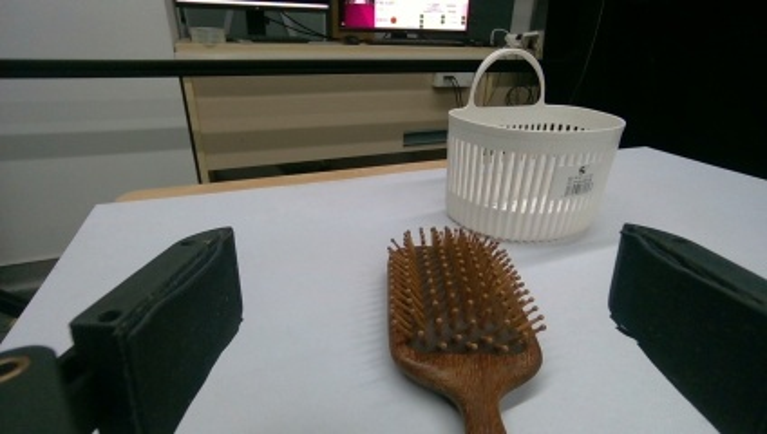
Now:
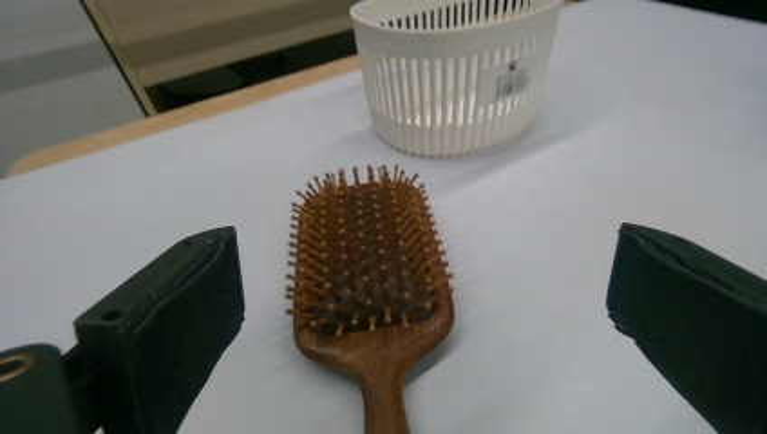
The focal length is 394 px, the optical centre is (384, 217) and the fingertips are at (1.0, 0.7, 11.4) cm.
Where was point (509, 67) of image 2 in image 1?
[579, 170]
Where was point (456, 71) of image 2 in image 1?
[536, 166]
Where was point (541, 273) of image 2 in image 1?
[618, 342]
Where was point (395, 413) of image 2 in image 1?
[497, 424]
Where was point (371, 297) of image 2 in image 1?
[465, 325]
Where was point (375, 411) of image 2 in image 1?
[477, 420]
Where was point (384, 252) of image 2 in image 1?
[471, 290]
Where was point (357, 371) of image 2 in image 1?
[455, 386]
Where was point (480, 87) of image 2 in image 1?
[553, 183]
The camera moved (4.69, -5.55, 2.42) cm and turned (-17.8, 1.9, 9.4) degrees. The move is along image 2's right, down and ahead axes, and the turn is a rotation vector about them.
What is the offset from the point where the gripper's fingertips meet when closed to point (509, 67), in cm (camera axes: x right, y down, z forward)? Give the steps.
Match in image 1: (579, 170)
Lens distortion: small
With the camera's turn undone = (579, 170) rotated by (17.8, -1.9, -9.4) degrees = (561, 4)
Shift in y = 4 - 67 = -63 px
Pixels from centre = 4 - 217 = -213 px
Depth = (focal length * move down - pixels from centre * move ahead) / shift = (394 * (-5.55) - (-213) * 2.42) / (-63) = (-2186.7 - (-515.46)) / (-63) = -1671.24 / (-63) = 26.5 cm
Right of the camera = (x - centre x) * depth / focal length = (509 - 384) * 26.5 / 394 = 8.4 cm
Down from the camera = (y - centre y) * depth / focal length = (67 - 217) * 26.5 / 394 = -10.1 cm
From the fingertips = (right, down, depth) - fingertips = (8.4, -10.1, 26.5) - (1.0, 0.7, 11.4) = (7.4, -10.8, 15.1) cm
If I closed now, would that point be between the fingertips? no
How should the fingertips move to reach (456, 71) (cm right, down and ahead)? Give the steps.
Match in image 1: (536, 166)
Lens distortion: small
With the camera's turn undone = (536, 166) rotated by (17.8, -1.9, -9.4) degrees = (514, 7)
Shift in y = 7 - 71 = -64 px
Pixels from centre = 7 - 217 = -210 px
Depth = (focal length * move down - pixels from centre * move ahead) / shift = (394 * (-5.55) - (-210) * 2.42) / (-64) = (-2186.7 - (-508.2)) / (-64) = -1678.5 / (-64) = 26.2 cm
Right of the camera = (x - centre x) * depth / focal length = (456 - 384) * 26.2 / 394 = 4.8 cm
Down from the camera = (y - centre y) * depth / focal length = (71 - 217) * 26.2 / 394 = -9.7 cm
From the fingertips = (right, down, depth) - fingertips = (4.8, -9.7, 26.2) - (1.0, 0.7, 11.4) = (3.8, -10.4, 14.8) cm
If I closed now, would that point be between the fingertips? no
